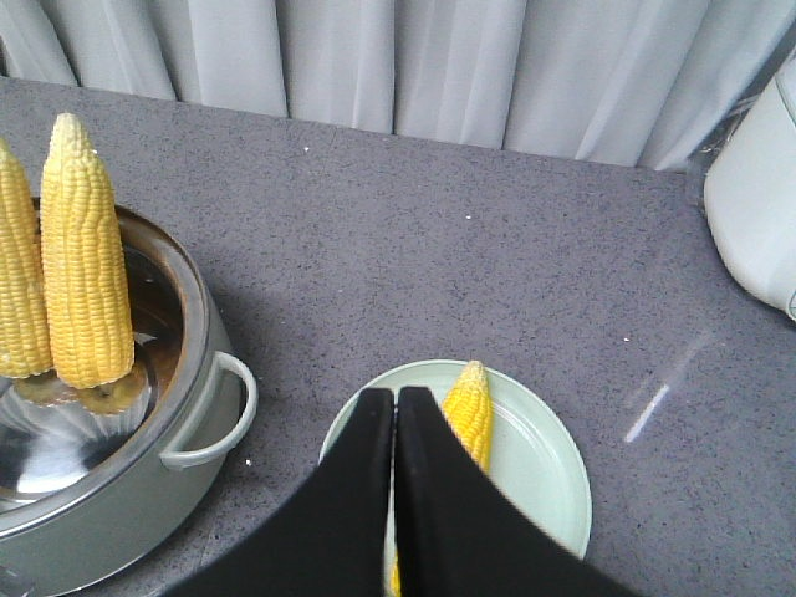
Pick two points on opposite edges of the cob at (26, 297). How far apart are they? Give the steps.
Physical size ≈ 13.4 cm
Opposite edges: (26, 177), (26, 376)
Size in the image = 376 - 177 = 199 px
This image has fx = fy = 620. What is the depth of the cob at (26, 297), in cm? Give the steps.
Depth = focal length * physical size / size in the image = 620 * 13.4 / 199 = 41.7 cm
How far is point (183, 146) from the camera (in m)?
0.687
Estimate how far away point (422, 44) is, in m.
0.646
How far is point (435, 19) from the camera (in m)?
0.623
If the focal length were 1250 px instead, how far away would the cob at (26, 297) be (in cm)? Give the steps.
Depth = focal length * physical size / size in the image = 1250 * 13.4 / 199 = 84.2 cm
